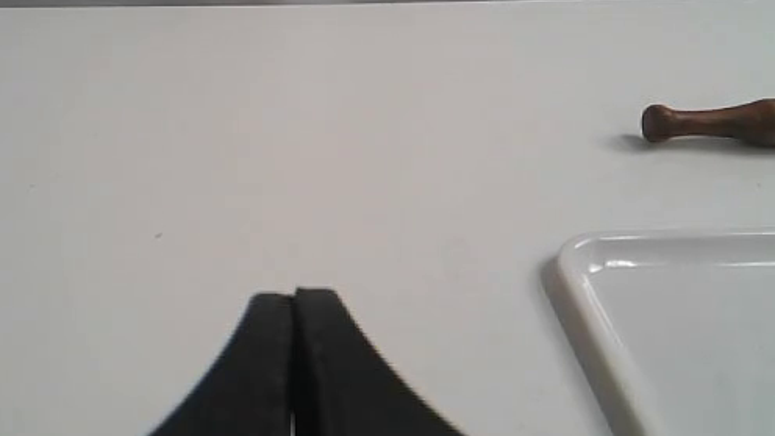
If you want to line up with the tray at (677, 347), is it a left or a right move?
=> Right, judging by the image.
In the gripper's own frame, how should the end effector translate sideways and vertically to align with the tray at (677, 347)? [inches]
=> The gripper should go 6.8 inches right and 4.8 inches down.
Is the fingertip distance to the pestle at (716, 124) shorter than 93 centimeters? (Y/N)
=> Y
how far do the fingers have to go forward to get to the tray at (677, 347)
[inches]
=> 7.7 inches more.
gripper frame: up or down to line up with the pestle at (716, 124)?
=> It's down.
